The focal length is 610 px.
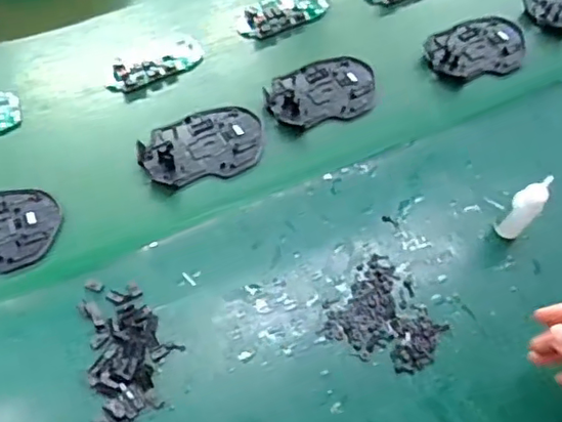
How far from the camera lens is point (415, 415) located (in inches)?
17.36

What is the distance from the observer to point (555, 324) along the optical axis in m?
0.42

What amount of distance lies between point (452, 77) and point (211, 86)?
23.9 centimetres

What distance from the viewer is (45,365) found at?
1.399 feet

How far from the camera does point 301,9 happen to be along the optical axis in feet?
2.11

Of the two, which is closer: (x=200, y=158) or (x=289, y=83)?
(x=200, y=158)

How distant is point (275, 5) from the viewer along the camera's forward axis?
2.102ft

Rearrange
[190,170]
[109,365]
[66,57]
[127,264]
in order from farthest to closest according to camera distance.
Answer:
[66,57] > [190,170] > [127,264] > [109,365]

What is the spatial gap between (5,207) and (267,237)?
0.724 feet

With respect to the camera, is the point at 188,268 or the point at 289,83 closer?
the point at 188,268

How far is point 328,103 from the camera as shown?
0.59m

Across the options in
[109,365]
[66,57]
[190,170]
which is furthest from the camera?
[66,57]

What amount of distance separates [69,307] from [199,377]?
0.11m

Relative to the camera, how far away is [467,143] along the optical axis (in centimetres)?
57.0

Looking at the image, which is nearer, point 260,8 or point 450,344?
point 450,344

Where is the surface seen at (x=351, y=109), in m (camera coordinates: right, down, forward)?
(0.066, -0.096, 0.583)

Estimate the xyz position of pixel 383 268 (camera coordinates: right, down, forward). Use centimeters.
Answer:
(8.2, 4.7, 49.4)

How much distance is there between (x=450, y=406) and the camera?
44.6cm

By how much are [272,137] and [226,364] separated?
21.5 centimetres

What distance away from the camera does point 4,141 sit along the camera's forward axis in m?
0.54

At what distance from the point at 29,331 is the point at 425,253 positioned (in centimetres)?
31.7

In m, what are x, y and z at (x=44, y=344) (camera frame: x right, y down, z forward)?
(-0.174, 0.098, 0.434)

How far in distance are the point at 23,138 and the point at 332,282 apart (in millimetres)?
304
